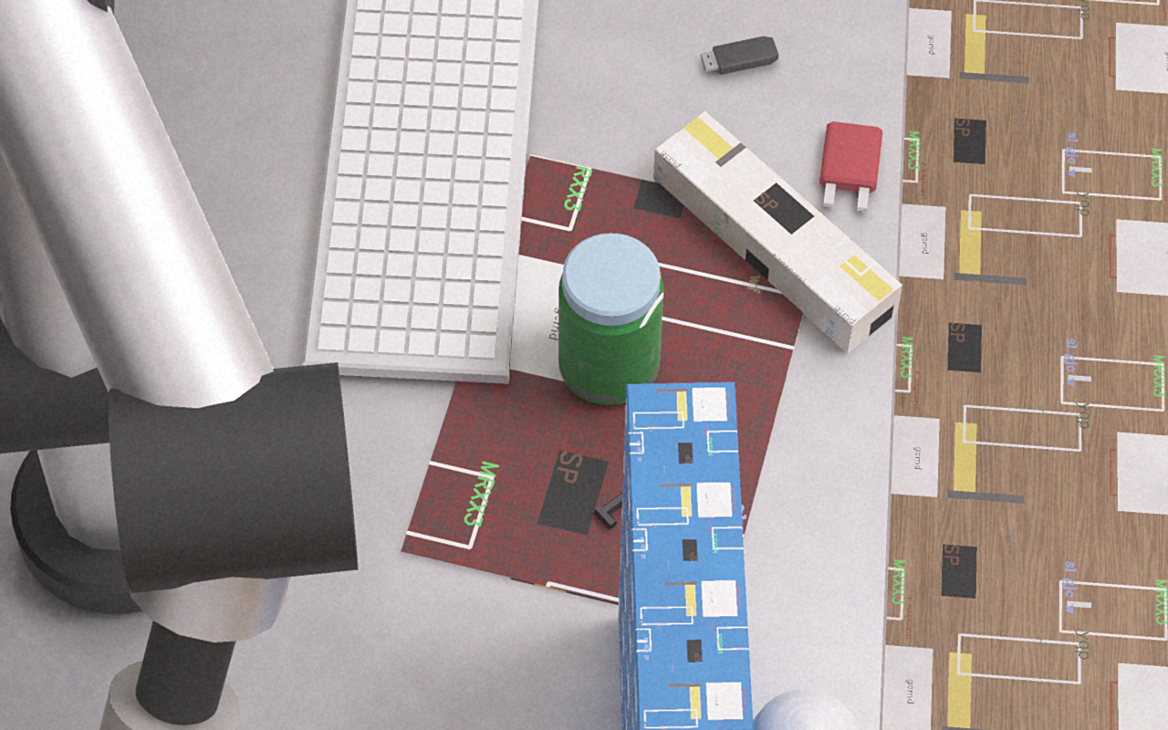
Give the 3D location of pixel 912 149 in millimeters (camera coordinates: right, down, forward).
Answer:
(320, -210, 3077)

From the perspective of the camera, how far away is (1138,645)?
2.807 m

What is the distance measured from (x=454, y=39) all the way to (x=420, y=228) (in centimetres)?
15.2

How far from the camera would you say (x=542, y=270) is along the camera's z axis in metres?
2.035

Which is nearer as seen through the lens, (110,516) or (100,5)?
(100,5)

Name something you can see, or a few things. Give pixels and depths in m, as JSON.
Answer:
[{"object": "plug", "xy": [740, 55], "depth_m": 2.115}, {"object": "jar", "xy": [610, 318], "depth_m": 1.893}]

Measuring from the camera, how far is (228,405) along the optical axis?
1463 millimetres

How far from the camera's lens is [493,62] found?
6.894 feet

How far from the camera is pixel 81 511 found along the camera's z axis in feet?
6.085

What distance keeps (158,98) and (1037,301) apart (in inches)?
44.95

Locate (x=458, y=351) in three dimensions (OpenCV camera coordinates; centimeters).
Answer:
(-7.9, -0.8, 198.4)

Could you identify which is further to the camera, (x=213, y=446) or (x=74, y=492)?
(x=74, y=492)

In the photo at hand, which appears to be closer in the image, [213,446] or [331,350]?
[213,446]

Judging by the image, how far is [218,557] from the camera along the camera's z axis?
4.807 ft

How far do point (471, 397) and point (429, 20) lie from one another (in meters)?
0.284

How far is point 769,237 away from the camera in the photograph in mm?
2009

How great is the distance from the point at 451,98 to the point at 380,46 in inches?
2.59

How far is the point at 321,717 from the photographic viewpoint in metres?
1.877
